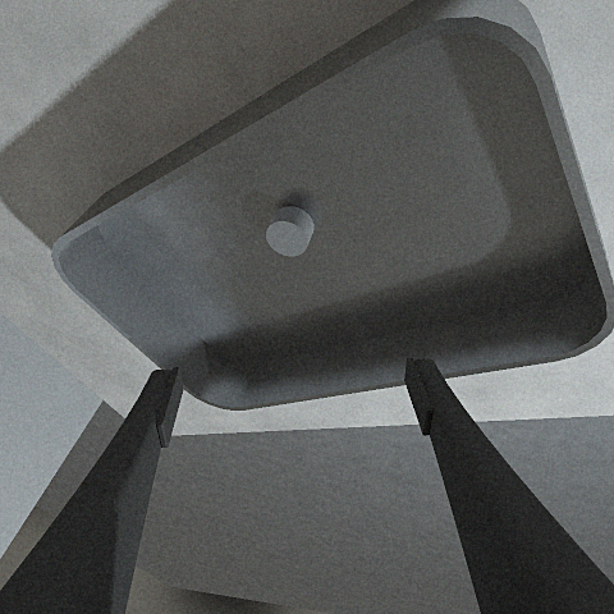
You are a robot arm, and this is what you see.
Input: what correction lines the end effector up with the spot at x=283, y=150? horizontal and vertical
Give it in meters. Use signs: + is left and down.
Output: 0.002, -0.021
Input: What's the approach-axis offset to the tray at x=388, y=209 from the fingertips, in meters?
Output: 0.160
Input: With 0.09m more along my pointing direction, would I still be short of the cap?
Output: Yes
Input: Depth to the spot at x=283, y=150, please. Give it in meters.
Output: 0.265
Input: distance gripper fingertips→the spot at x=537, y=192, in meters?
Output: 0.184
